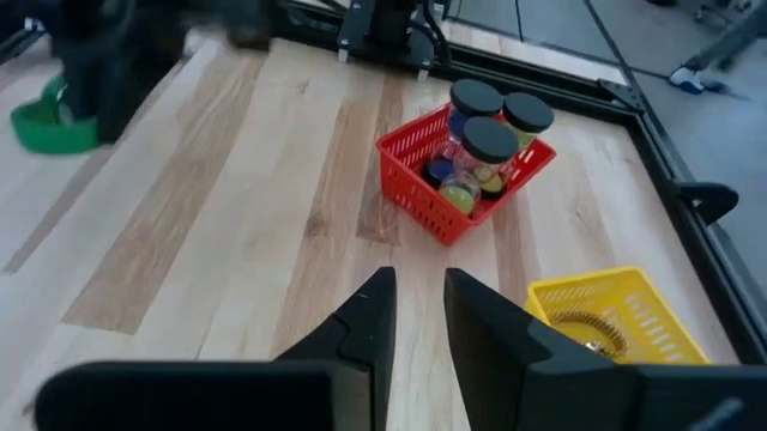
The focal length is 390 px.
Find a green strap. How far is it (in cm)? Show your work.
Location: (46, 137)
Endpoints: (35, 101), (75, 152)
Size in pixels = sqrt((75 - 35)^2 + (152 - 101)^2) = 65 px
Physical size: about 3.6 cm
Depth = focal length * physical size / size in pixels = 390 * 3.6 / 65 = 21.6 cm
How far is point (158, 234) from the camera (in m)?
0.302
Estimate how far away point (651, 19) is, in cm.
371.9
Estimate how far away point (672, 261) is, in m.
0.409
